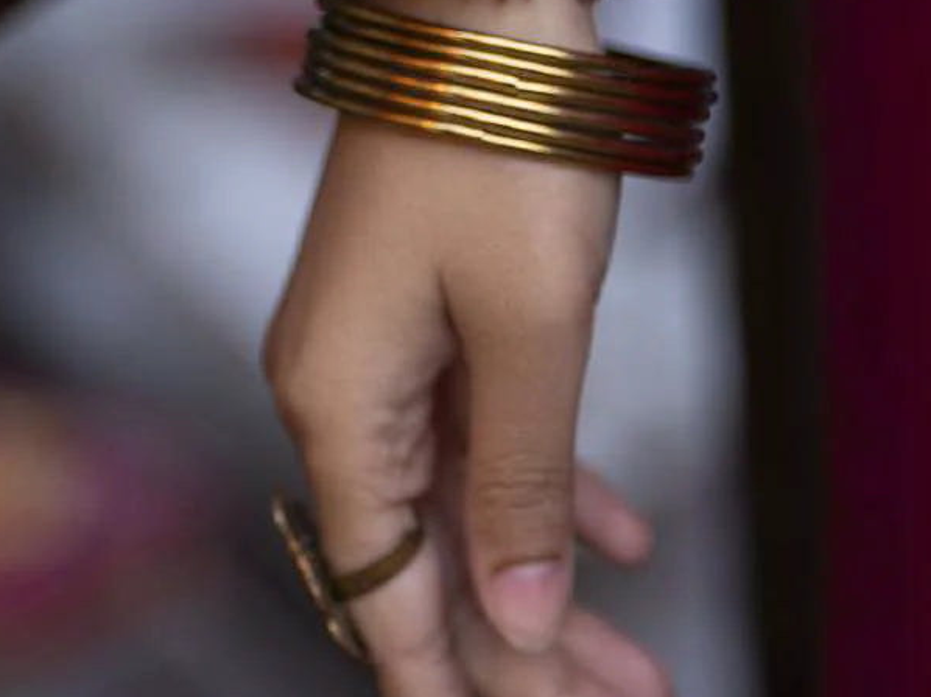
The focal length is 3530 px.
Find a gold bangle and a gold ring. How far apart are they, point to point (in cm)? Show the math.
Gold bangle: pixel (508, 91), depth ~ 54.7 cm
Gold ring: pixel (332, 581), depth ~ 58.9 cm
Gap across the image ~ 8.8 cm
Depth gap = 58.9 - 54.7 = 4.2 cm
Straight-line distance = sqrt(gap across the image**2 + depth gap**2) = sqrt(8.8**2 + 4.2**2) = 9.8 cm
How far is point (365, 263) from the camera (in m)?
0.56
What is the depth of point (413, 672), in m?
0.59
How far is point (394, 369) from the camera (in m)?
0.56
